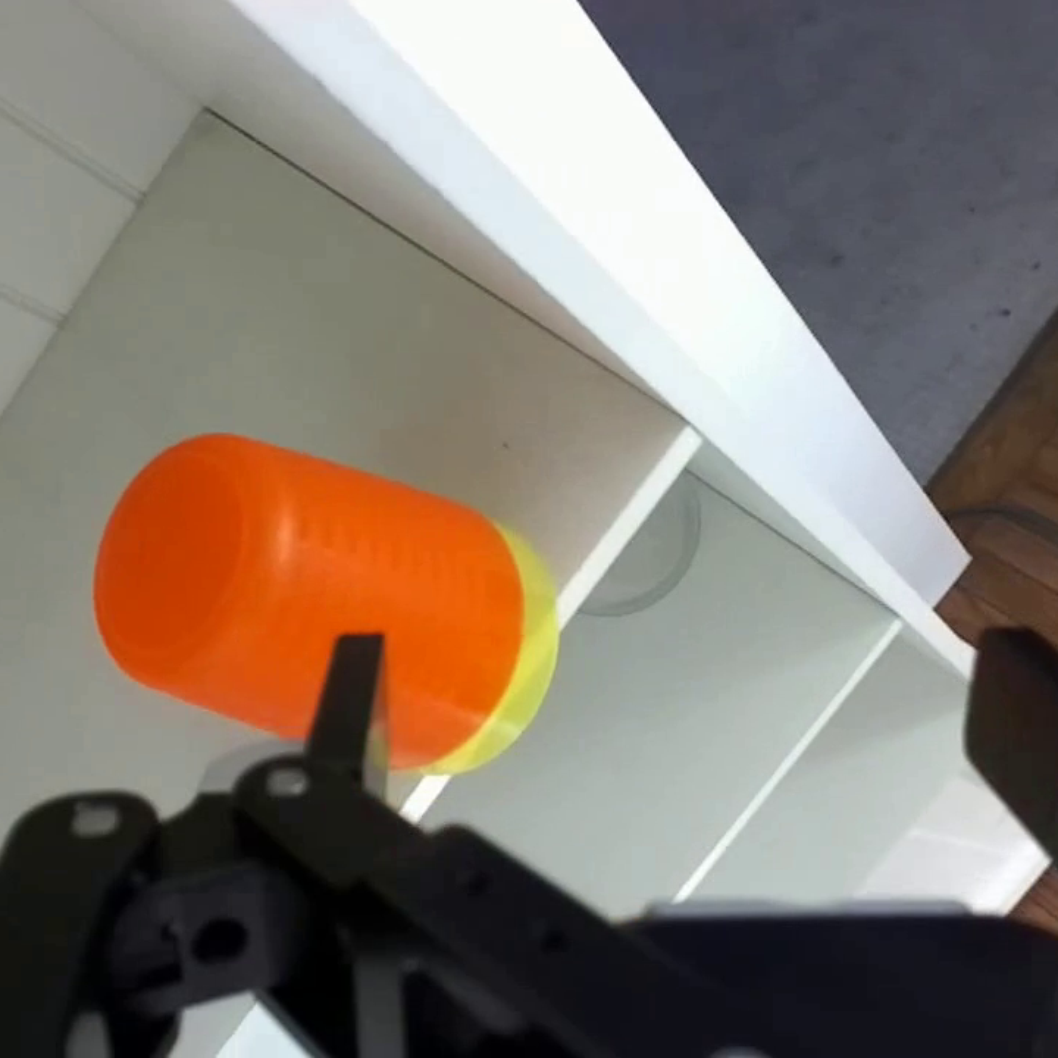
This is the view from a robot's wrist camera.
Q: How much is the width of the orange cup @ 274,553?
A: approximately 2.5 inches
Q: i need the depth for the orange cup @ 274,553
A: approximately 8.7 inches
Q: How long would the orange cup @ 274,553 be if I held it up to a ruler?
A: approximately 4.8 inches
